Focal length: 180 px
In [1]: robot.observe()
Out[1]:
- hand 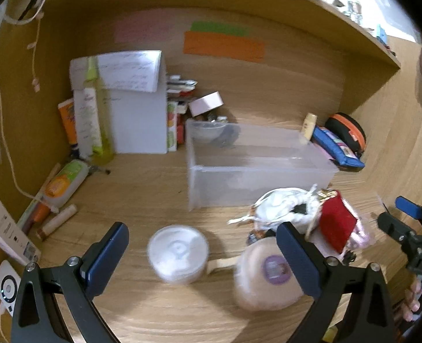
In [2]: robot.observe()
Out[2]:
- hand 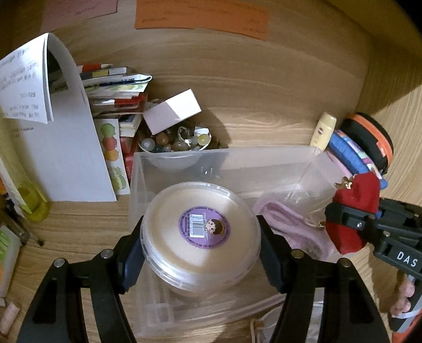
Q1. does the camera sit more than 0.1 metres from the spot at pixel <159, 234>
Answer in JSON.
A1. {"value": false}

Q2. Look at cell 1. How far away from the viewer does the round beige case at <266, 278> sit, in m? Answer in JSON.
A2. {"value_m": 0.120}

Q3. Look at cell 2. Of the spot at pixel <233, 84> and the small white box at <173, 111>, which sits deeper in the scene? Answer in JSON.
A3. {"value": "spot at pixel <233, 84>"}

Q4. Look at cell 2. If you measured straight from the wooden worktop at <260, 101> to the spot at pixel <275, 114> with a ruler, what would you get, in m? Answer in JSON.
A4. {"value_m": 0.046}

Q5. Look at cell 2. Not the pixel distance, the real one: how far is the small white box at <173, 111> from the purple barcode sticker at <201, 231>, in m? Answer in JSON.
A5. {"value_m": 0.169}

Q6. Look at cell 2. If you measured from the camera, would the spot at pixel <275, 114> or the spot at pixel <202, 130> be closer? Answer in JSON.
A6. {"value": "spot at pixel <202, 130>"}

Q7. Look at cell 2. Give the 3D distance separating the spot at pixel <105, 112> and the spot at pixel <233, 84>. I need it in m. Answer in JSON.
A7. {"value_m": 0.209}

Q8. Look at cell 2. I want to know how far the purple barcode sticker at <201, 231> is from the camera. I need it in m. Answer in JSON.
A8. {"value_m": 0.091}

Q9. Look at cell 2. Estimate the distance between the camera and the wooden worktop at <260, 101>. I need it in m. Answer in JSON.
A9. {"value_m": 0.304}

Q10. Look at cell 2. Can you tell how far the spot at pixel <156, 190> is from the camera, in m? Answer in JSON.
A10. {"value_m": 0.208}

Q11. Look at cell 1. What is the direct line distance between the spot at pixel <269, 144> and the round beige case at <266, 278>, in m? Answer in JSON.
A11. {"value_m": 0.325}

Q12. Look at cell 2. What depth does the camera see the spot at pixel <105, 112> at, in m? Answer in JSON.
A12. {"value_m": 0.161}

